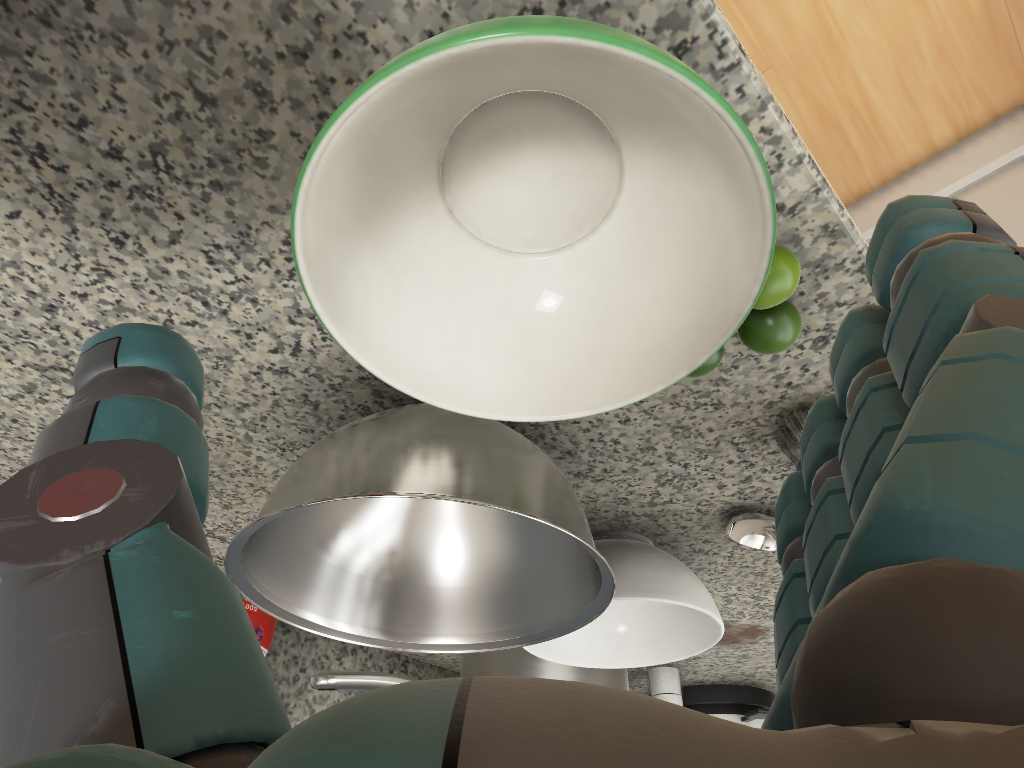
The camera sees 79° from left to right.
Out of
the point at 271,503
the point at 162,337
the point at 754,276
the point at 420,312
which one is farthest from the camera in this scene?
the point at 271,503

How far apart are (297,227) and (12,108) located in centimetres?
13.9

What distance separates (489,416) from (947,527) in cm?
20.5

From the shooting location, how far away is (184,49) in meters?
0.212

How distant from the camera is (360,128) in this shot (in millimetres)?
188

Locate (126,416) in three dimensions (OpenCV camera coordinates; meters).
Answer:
(-0.079, 0.007, 0.127)

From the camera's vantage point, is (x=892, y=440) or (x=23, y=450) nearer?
(x=892, y=440)

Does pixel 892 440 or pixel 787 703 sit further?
pixel 892 440

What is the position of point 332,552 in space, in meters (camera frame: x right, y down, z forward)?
(-0.114, 0.107, 0.394)

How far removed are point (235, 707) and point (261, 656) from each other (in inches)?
0.62

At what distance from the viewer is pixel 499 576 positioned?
0.412 m

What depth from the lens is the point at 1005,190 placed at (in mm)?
1040

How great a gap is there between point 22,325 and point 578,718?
0.379 metres

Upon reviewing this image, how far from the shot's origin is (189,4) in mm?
201

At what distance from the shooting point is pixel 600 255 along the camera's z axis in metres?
0.255

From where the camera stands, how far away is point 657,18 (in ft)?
0.662

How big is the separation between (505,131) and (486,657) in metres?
0.505

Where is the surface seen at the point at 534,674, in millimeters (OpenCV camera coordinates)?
(20, 261, 558)

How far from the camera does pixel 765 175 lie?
16.8 cm

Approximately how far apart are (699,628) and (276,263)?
0.399m

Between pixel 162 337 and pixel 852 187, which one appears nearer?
pixel 162 337

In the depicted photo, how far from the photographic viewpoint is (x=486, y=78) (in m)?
0.200

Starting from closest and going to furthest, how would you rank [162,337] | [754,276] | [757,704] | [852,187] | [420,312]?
[162,337] → [754,276] → [420,312] → [757,704] → [852,187]
